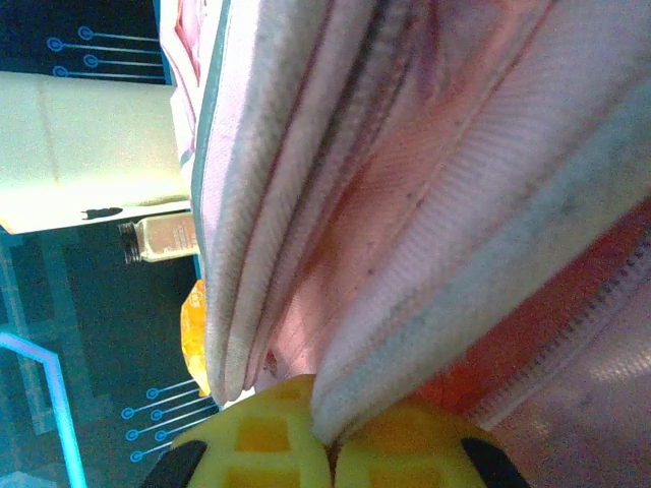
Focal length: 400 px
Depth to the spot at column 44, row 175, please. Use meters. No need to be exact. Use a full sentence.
From where the picture was taken, the spot at column 44, row 175 is about 0.35 m away.
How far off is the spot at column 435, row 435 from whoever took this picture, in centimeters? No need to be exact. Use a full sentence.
In this image, the depth of the spot at column 435, row 435 is roughly 6 cm.
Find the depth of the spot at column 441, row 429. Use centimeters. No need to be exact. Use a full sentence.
The camera is separated from the spot at column 441, row 429 by 7 cm.
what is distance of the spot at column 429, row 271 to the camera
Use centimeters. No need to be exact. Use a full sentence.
From the viewpoint of this photo, the spot at column 429, row 271 is 6 cm away.
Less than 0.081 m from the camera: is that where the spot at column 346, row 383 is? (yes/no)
yes
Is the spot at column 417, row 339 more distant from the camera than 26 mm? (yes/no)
yes
